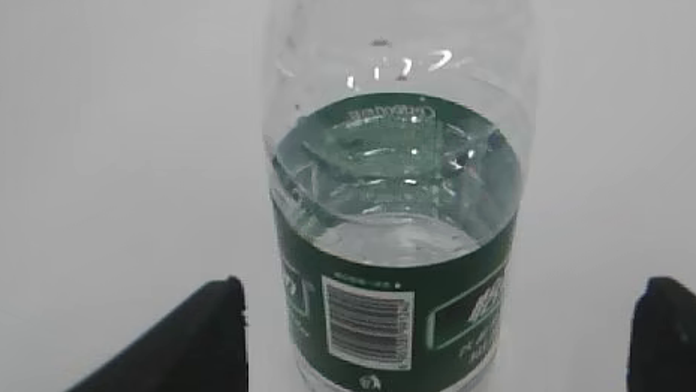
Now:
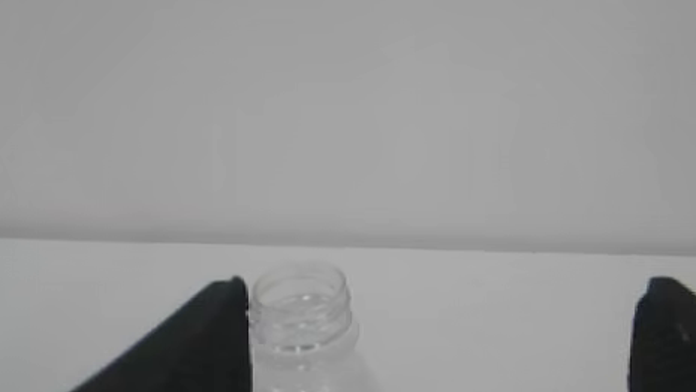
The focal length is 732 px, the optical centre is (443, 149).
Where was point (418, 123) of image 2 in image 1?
out of view
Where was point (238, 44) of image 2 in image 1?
out of view
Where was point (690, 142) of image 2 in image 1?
out of view
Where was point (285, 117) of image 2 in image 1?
out of view
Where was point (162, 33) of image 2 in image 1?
out of view
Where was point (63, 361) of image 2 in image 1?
out of view
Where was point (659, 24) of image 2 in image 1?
out of view
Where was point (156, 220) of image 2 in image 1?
out of view
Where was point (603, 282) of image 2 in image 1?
out of view
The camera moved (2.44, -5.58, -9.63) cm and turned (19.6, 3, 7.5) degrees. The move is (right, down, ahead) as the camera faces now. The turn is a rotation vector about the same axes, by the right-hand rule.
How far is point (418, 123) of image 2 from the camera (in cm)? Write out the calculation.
In image 1: out of view, so can't triangulate
Estimated depth ≈ 54.1 cm
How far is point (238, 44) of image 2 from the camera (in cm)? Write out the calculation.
In image 1: out of view, so can't triangulate
Estimated depth ≈ 52.3 cm
